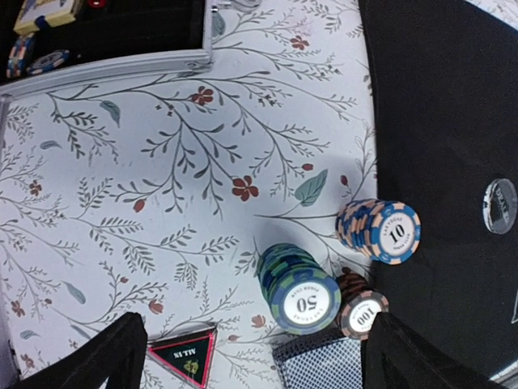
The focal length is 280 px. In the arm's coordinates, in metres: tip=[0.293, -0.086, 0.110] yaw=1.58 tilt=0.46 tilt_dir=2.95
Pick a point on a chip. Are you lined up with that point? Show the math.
Chip: at (45, 64)
Going straight down, the gripper lands at: (244, 261)
Gap right in the image ≈ -0.160 m
Gap up in the image ≈ 0.152 m
Image right, in the arm's axes = (cos(yaw), sin(yaw)) = (cos(1.58), sin(1.58)) = (-0.009, 1.000)
Image up, in the arm's axes = (-sin(yaw), cos(yaw)) = (-1.000, -0.009)
Move = gap right × image right + gap up × image up = -0.160 × (-0.009, 1.000) + 0.152 × (-1.000, -0.009) = (-0.151, -0.161) m
Target = tip + move = (0.293, -0.086) + (-0.151, -0.161) = (0.142, -0.247) m
Length of the move = √((-0.151)² + (-0.161)²) = 0.221 m
Lined up (within 0.02 m)? 0.221 ≥ 0.02, so no
